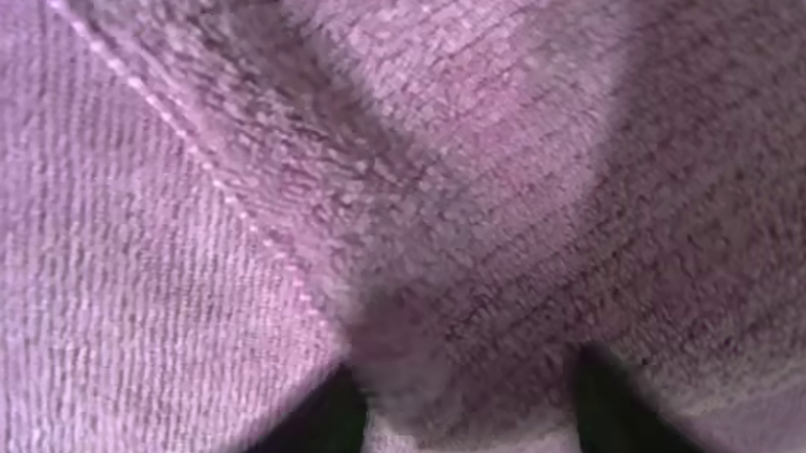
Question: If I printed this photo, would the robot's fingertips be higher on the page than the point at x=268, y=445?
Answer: yes

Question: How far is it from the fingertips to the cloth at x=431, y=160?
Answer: ~44 millimeters

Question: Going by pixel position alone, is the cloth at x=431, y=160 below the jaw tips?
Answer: no

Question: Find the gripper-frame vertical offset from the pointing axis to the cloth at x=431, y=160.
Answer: up by 40 millimeters

